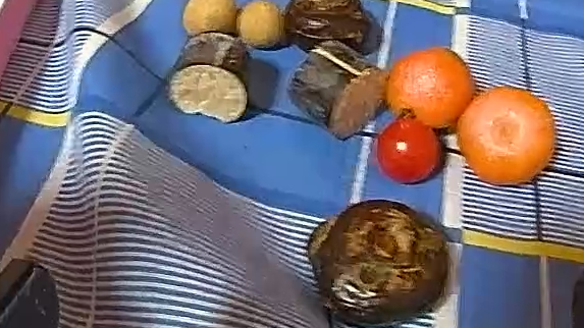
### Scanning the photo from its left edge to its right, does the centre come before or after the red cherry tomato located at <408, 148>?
before

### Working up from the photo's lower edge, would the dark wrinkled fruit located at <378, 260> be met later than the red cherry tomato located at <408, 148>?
no

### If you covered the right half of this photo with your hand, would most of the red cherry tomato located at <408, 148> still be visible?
no

